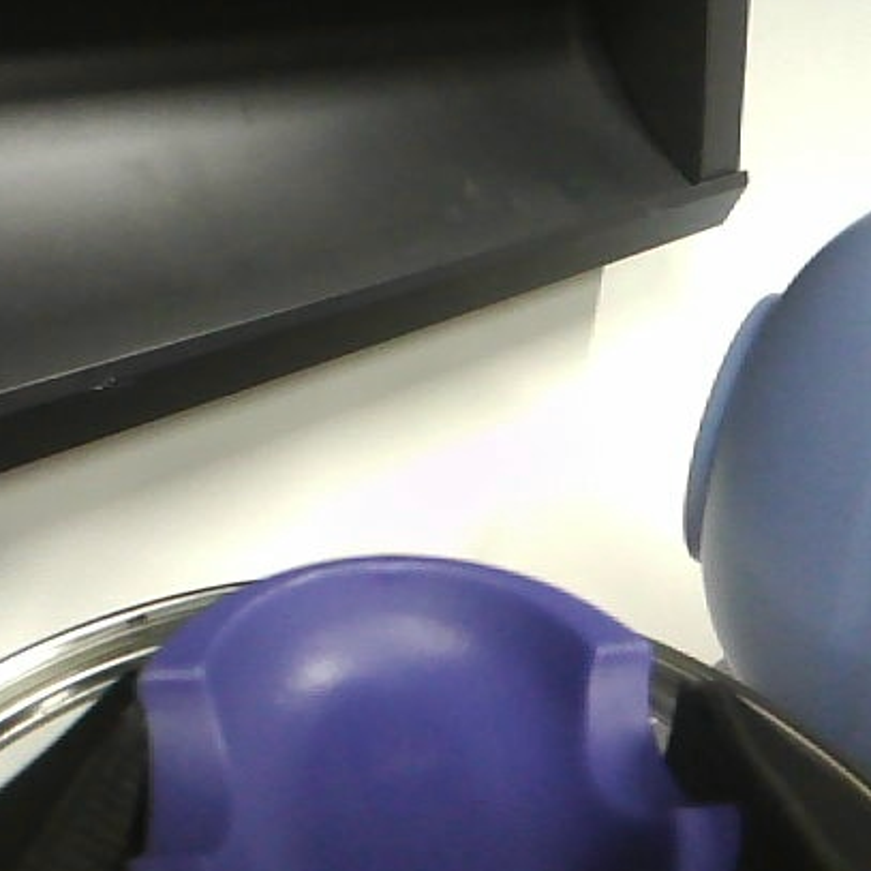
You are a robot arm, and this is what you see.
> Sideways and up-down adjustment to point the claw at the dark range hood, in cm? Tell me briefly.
Approximately 9.9 centimetres to the left and 3.1 centimetres up.
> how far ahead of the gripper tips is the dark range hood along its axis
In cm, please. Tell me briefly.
About 19.6 centimetres, forward only.
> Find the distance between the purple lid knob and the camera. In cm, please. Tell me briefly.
It's roughly 10.0 centimetres from the lens.
